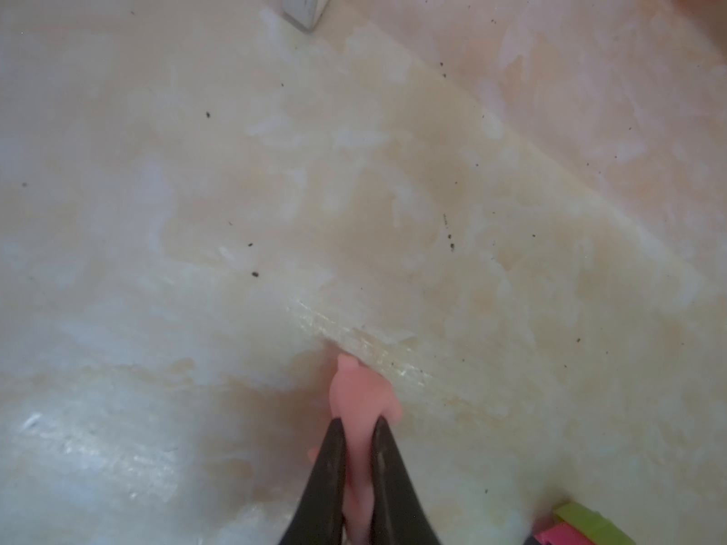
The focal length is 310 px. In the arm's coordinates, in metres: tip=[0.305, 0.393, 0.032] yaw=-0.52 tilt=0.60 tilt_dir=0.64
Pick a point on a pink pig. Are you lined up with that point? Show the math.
Pink pig: pixel (363, 395)
Going straight down, the gripper lands at: (340, 410)
Offset right in the picture ~ 0.004 m
Offset up in the picture ~ 0.009 m
Picture right, in the arm's axes = (cos(yaw), sin(yaw)) = (cos(-0.52), sin(-0.52)) = (0.868, -0.497)
Picture up, in the arm's axes = (-sin(yaw), cos(yaw)) = (0.497, 0.868)
Move = offset right * picture right + offset up * picture up = 0.004 * (0.868, -0.497) + 0.009 * (0.497, 0.868) = (0.008, 0.006) m
Goal = tip + move = (0.305, 0.393) + (0.008, 0.006) = (0.313, 0.399) m
Length of the move = sqrt(0.008**2 + 0.006**2) = 0.010 m
Lined up (within 0.02 m)? 0.010 < 0.02, so yes
